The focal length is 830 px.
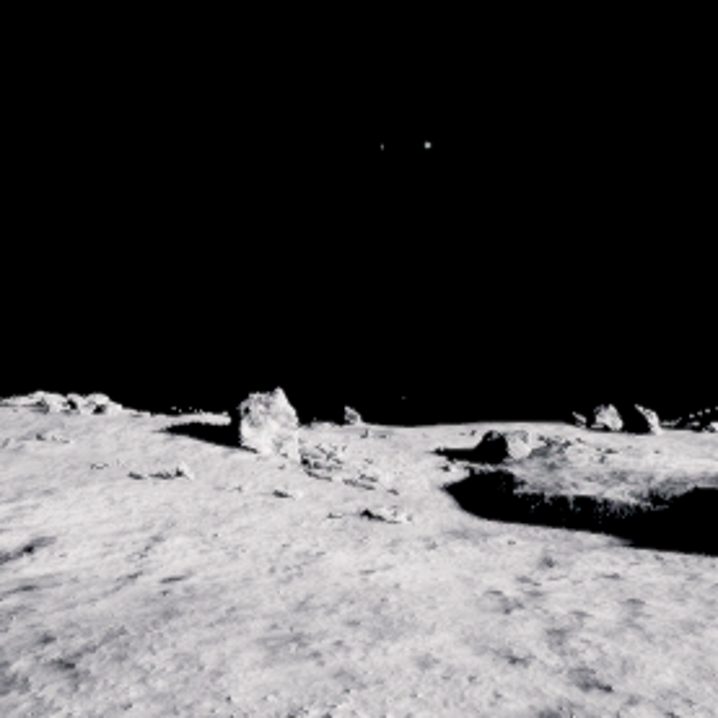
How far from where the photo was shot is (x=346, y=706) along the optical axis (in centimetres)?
754

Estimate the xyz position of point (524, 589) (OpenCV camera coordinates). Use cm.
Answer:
(314, 446, 1531)

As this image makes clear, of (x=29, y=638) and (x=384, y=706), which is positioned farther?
(x=29, y=638)

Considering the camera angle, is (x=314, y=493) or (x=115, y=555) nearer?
(x=115, y=555)

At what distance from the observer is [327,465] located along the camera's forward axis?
119 feet

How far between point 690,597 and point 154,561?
11050mm

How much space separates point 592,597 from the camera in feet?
47.9

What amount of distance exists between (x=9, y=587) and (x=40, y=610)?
3.00 metres

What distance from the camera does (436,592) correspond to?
47.4ft

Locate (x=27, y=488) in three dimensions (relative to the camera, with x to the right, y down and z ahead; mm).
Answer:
(-11020, 4455, 26794)

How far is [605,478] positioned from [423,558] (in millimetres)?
15489

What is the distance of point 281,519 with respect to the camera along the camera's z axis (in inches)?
1012

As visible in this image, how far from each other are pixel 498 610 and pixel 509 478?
22756mm

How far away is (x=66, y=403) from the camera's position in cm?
4662

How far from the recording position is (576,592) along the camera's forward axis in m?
15.2

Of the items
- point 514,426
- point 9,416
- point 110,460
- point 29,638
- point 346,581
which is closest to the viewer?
point 29,638

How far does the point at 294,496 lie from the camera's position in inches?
1162

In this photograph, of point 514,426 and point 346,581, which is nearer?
point 346,581

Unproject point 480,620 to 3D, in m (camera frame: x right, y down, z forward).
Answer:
(1.78, 3.89, 11.71)

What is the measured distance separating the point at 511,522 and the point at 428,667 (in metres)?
22.2

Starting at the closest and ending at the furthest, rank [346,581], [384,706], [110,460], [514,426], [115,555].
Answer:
[384,706] → [346,581] → [115,555] → [110,460] → [514,426]

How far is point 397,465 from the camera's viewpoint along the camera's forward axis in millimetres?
41035

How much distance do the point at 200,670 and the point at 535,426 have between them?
70.4m
